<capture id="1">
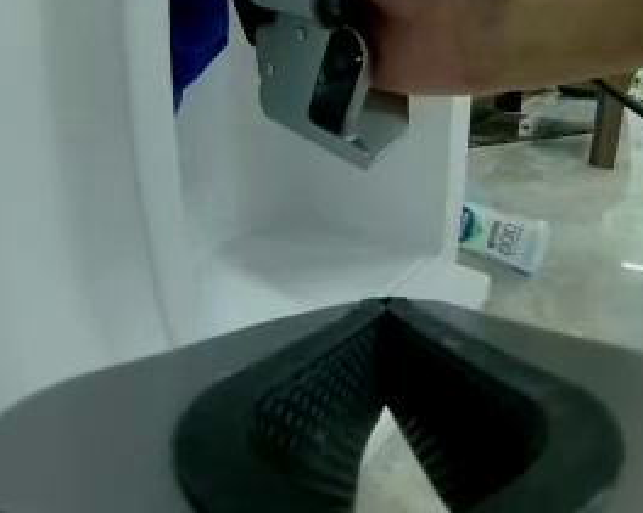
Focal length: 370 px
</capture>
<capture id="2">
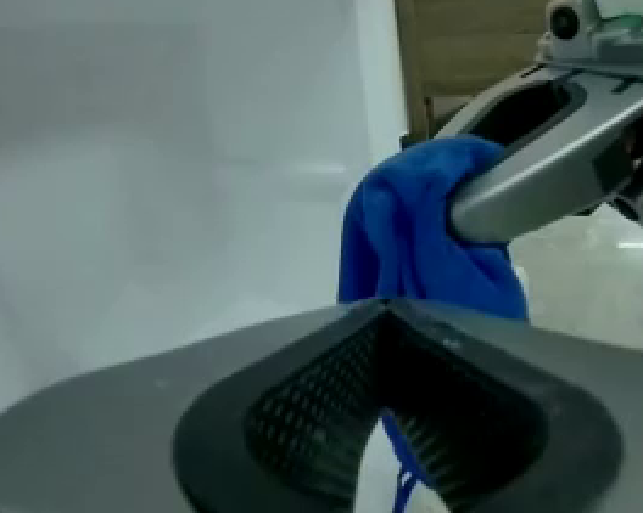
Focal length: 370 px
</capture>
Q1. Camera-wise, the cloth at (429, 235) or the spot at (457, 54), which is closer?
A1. the cloth at (429, 235)

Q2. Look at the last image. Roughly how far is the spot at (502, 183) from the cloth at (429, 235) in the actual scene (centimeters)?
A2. 3.2cm

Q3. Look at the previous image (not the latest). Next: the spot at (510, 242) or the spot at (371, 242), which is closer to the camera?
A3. the spot at (371, 242)

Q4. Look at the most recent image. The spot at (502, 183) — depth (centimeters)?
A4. 12.0cm

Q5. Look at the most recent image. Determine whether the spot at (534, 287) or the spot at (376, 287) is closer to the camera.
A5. the spot at (376, 287)

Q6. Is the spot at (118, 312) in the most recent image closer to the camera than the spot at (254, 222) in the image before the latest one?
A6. yes

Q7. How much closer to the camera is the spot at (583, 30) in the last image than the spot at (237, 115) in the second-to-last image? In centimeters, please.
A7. 18.7cm

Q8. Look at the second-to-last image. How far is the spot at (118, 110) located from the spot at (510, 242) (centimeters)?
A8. 43.8cm

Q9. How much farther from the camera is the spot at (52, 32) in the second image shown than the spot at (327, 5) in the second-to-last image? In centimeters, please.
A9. 7.9cm

